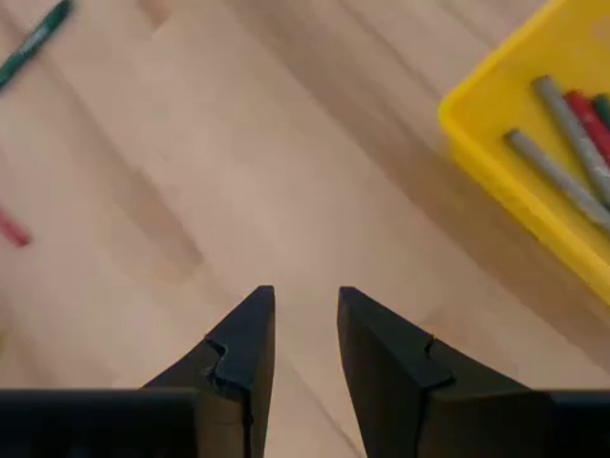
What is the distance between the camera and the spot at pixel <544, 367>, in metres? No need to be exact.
Depth: 0.21 metres.
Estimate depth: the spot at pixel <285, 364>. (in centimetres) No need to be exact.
The camera is 23 centimetres from the spot at pixel <285, 364>.
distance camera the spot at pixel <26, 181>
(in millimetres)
That's 262 millimetres.
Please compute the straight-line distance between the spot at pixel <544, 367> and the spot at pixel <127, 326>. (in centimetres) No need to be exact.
approx 23 centimetres
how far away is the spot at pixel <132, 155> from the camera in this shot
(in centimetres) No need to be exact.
The depth is 25 centimetres.
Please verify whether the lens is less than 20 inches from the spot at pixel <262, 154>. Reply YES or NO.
YES.
